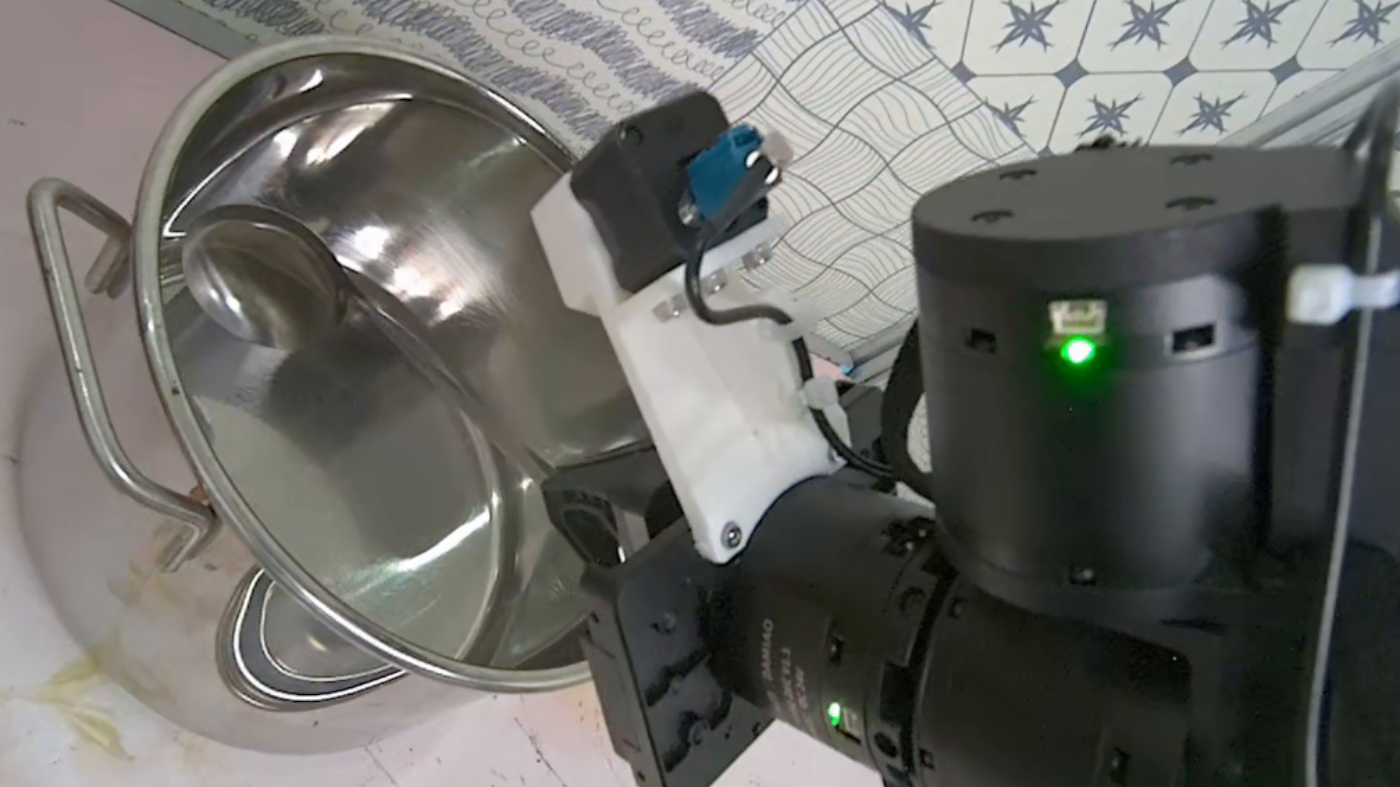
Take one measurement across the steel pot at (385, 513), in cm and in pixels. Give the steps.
Actual size ≈ 27.1 cm
Edges: (223, 67), (400, 726)
Size in the image = √((400 - 223)² + (726 - 67)²) = 682 px
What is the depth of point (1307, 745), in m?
0.14
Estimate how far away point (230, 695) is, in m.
0.41
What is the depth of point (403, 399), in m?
0.54
